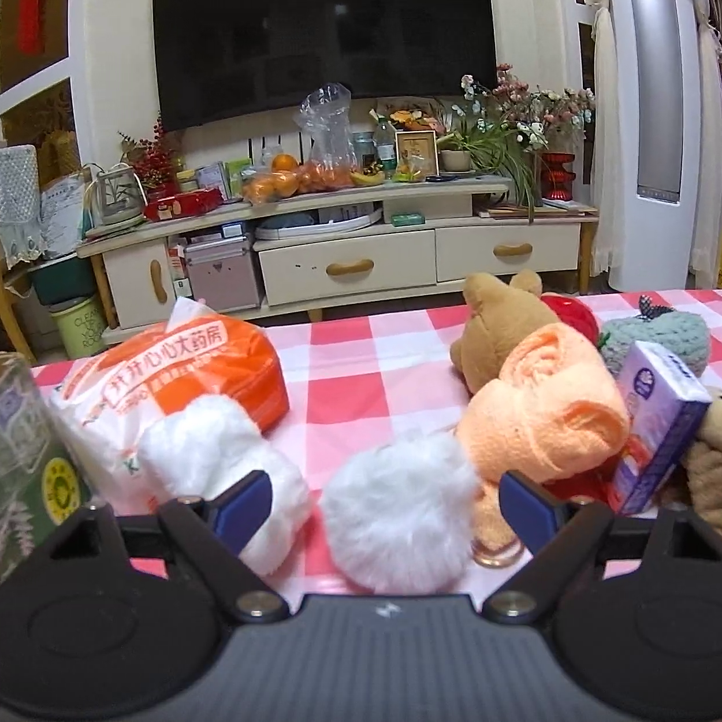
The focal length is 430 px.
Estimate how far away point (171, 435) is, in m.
0.150
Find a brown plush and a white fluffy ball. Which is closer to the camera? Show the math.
Brown plush: at (506, 313), depth ≈ 23.0 cm
White fluffy ball: at (397, 509), depth ≈ 13.5 cm
Compare the depths: 13.5 < 23.0
Closer to the camera: white fluffy ball
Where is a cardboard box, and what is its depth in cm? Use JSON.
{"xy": [666, 399], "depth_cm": 15.3}
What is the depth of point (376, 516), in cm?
13.5
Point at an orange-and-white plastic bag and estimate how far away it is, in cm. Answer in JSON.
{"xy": [150, 376], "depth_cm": 18.7}
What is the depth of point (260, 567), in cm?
15.4
